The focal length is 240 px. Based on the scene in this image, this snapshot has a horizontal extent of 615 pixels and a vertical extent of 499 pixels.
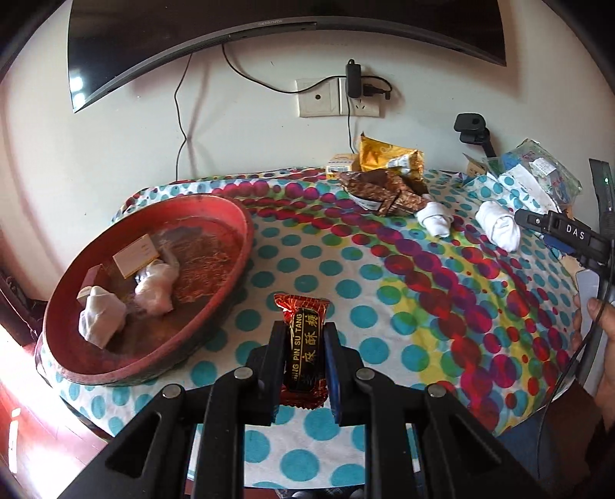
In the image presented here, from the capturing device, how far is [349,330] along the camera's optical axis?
0.189m

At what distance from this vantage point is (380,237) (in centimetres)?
28.2

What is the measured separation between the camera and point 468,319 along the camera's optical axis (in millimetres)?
179

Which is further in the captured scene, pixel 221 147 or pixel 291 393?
pixel 221 147

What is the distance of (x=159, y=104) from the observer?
36.6cm

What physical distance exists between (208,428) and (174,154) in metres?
0.580

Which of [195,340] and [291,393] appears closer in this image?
[291,393]

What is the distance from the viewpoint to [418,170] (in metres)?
0.290

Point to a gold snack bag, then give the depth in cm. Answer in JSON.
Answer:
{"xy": [388, 159], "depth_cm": 31.1}

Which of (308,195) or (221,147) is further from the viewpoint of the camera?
(221,147)

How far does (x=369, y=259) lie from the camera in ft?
0.830

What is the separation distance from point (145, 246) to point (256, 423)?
24.0cm

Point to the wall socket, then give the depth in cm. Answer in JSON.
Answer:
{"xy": [362, 108], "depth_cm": 39.5}

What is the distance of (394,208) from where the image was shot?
287mm

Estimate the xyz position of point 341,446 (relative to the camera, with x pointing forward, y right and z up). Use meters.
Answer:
(0.119, 0.025, -0.118)

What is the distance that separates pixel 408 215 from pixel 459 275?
5.05 inches

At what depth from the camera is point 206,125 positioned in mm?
417

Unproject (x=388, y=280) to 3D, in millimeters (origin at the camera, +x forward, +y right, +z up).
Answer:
(227, 85, -15)

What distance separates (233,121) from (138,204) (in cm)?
29.2

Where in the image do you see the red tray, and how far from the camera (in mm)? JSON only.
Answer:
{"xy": [226, 291], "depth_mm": 180}
